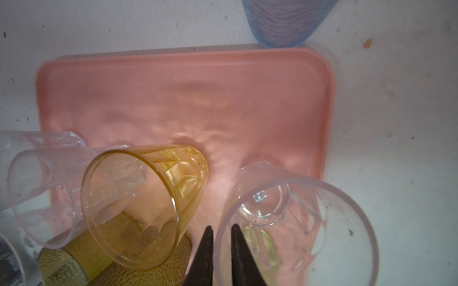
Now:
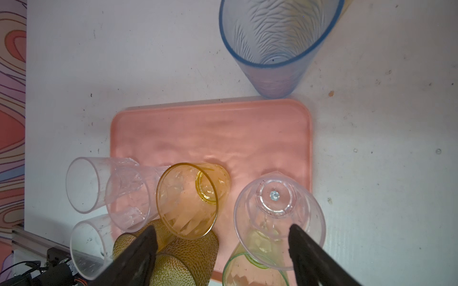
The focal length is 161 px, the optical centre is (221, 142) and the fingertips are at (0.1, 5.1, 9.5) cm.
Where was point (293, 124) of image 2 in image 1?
[303, 91]
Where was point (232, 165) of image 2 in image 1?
[212, 148]
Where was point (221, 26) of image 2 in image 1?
out of view
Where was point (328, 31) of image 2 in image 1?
out of view
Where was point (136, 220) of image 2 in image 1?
[67, 226]
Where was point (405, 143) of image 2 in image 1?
out of view
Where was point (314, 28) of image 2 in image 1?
out of view
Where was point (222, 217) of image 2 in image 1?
[197, 215]
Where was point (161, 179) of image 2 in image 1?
[85, 175]
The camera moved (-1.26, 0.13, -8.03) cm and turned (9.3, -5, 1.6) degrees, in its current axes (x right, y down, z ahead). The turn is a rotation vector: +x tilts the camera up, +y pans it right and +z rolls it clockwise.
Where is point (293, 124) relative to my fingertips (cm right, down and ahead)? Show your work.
Match in image 1: (303, 91)
Lens distortion: small
Corrected for the turn = (303, 91) rotated by (-9.3, 5, -1.6) degrees = (317, 114)
Shift in x = 317 - 293 = 24 px
Pixels from centre = 317 - 221 = 96 px
Depth = (focal length * move right - pixels from centre * move ahead) / shift = (161 * (-1.26) - 96 * (-8.03)) / 24 = (-202.86 - (-770.88)) / 24 = 568.02 / 24 = 23.7 cm
Right of the camera = (x - centre x) * depth / focal length = (293 - 221) * 23.7 / 161 = 10.6 cm
Down from the camera = (y - centre y) * depth / focal length = (124 - 142) * 23.7 / 161 = -2.6 cm
From the fingertips = (right, down, depth) - fingertips = (10.6, -2.6, 23.7) - (0.1, 5.1, 9.5) = (10.5, -7.7, 14.2) cm
Between the fingers? no
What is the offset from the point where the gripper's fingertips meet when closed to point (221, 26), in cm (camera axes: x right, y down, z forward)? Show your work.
Match in image 1: out of view, so can't triangulate
Depth ≈ 12.5 cm
Right of the camera ≈ 0.1 cm
Down from the camera ≈ -8.4 cm
From the fingertips = (right, down, depth) - fingertips = (0.1, -8.4, 12.5) - (0.1, 5.1, 9.5) = (0.0, -13.5, 3.0) cm
Between the fingers? no
